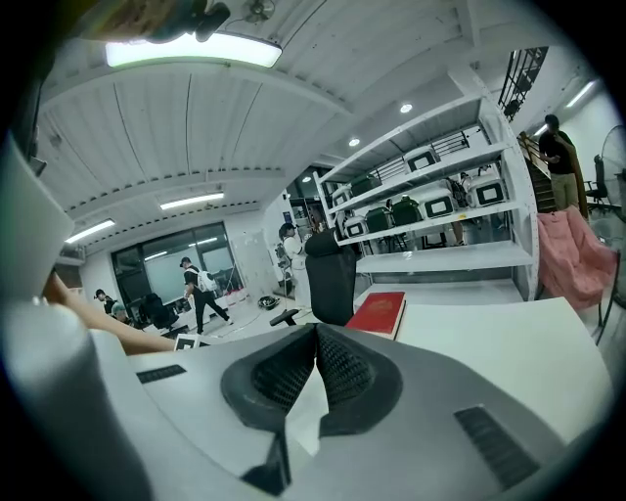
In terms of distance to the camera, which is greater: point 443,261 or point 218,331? point 218,331
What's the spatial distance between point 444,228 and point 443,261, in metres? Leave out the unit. 1.71
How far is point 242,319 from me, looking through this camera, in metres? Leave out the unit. 3.01
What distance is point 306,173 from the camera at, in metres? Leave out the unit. 6.22
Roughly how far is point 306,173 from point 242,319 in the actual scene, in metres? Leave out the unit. 6.14
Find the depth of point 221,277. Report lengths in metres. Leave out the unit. 3.91
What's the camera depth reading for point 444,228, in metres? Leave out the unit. 2.24
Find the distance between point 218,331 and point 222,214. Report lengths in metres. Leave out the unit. 3.16
